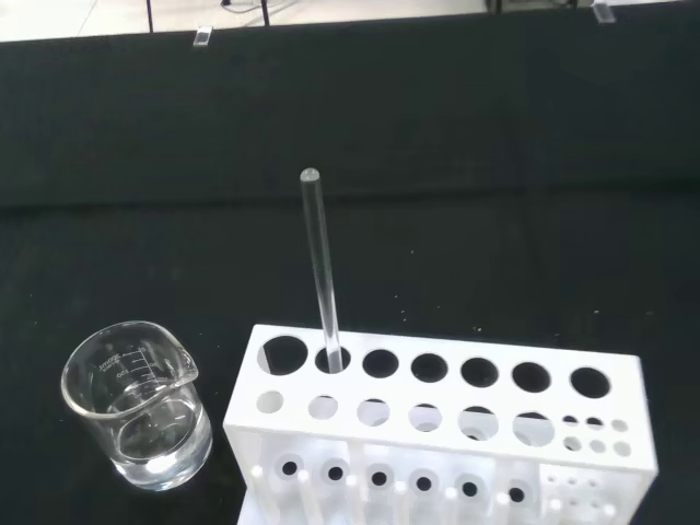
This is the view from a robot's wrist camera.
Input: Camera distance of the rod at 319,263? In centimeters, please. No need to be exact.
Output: 31 cm.
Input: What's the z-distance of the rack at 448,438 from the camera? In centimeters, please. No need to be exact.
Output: 35 cm.
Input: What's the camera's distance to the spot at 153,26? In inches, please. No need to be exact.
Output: 97 in.
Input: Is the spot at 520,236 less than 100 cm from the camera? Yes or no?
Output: Yes.
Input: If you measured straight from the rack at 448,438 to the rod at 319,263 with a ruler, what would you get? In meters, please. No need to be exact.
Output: 0.12 m.
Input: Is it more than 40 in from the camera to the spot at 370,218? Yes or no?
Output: No.
